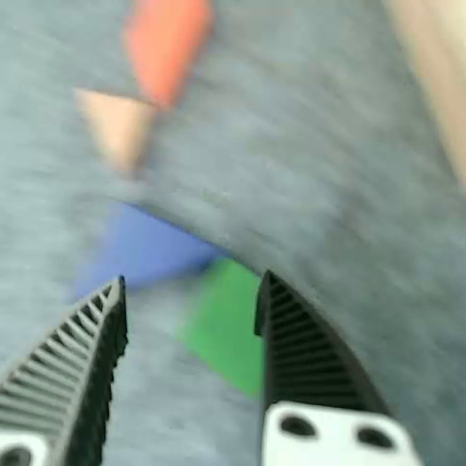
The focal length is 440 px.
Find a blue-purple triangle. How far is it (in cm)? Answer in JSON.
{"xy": [145, 254], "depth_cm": 16.3}
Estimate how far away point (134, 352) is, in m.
0.17
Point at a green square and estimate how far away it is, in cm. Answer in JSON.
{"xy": [227, 325], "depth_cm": 14.7}
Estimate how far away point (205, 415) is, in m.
0.15
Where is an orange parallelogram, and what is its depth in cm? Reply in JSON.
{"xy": [167, 34], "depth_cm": 17.9}
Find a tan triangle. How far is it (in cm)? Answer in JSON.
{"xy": [116, 121], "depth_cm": 17.8}
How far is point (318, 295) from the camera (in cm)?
14.9
